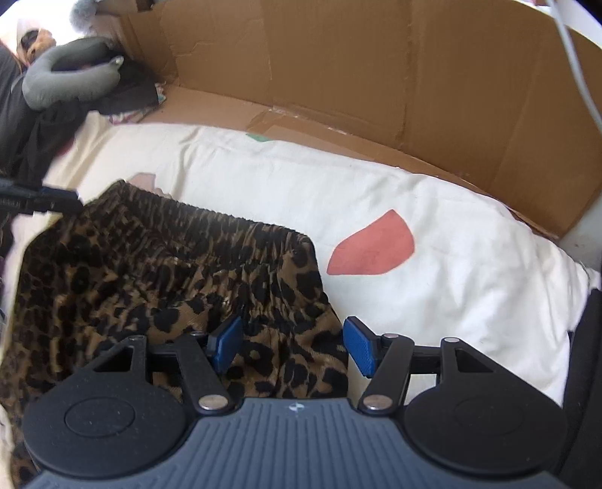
**Question:** Work out how far pixel (431, 336) is from the camera's viewpoint. Report lengths in m.
**Answer:** ~0.184 m

**Question:** Which sits further from the lens, pixel (505, 309) or pixel (160, 146)?
**Answer:** Pixel (160, 146)

**Question:** I want to know how far pixel (456, 137) is from the camera. Report lengths in m.
**Answer:** ~0.240 m

**Question:** Estimate the distance between the camera and pixel (376, 120). Report lengths in m.
**Answer:** ~0.296 m

**Question:** Please determine how far apart pixel (505, 309) and pixel (376, 120) are. Report lengths in m.
**Answer:** ~0.247 m

